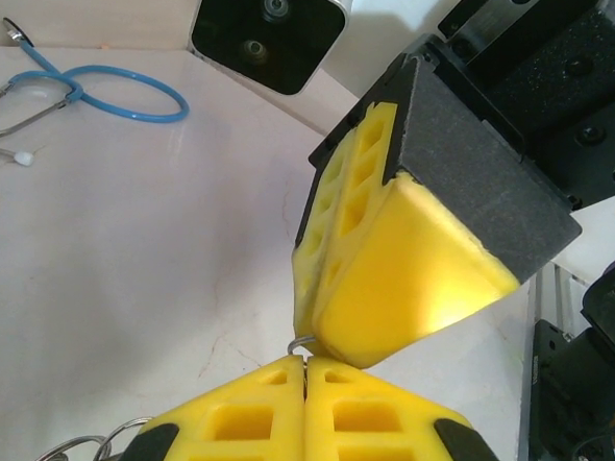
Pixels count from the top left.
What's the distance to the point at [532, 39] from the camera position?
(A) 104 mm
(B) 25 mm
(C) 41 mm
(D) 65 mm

(A)

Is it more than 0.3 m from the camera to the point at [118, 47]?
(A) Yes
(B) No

(A)

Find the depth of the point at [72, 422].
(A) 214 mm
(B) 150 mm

(A)

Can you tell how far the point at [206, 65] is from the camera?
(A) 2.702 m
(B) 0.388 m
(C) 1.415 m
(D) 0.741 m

(D)

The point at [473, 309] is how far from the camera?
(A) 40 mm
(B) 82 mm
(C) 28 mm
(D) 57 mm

(B)

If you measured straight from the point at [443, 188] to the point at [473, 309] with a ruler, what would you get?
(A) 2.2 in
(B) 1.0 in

(B)

